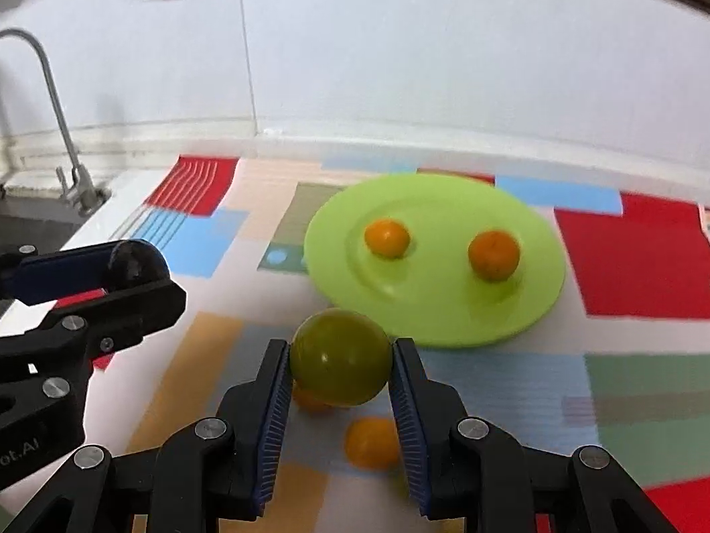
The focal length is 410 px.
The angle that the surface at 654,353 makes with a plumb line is 90 deg.
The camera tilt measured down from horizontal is 42 deg.
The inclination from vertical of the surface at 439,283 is 89 deg.
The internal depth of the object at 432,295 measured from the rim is 1.5 cm.
